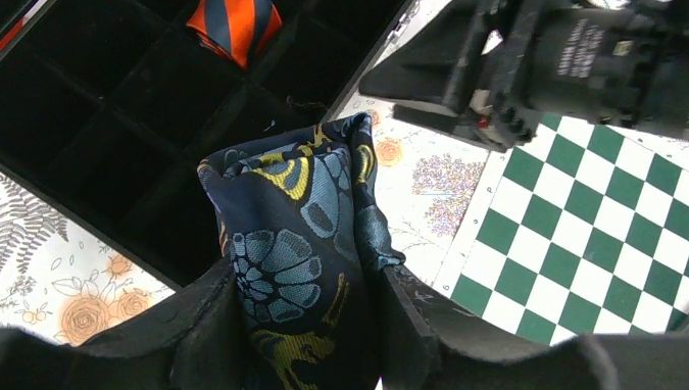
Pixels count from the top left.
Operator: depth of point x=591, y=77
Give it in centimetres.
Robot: Approx. 22.1 centimetres.
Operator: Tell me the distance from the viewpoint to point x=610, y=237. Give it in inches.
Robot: Approx. 18.6 inches.
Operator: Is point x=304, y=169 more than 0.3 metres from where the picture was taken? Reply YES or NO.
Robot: NO.
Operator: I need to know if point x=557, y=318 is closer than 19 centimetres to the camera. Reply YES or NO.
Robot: NO.
